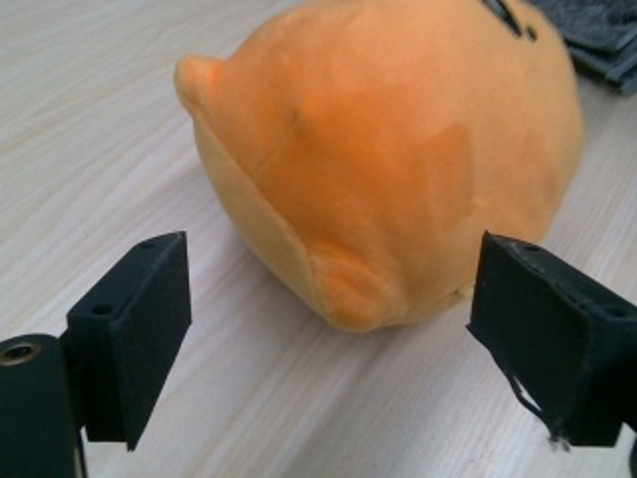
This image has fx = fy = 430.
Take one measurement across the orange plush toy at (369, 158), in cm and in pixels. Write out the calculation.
Real span ≈ 13.1 cm
Edges: (233, 221), (572, 67)
Span in pixels = √((572 - 233)² + (221 - 67)²) = 372 px
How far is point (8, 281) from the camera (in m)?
0.189
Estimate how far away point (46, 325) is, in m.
0.178
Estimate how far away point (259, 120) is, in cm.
13.2
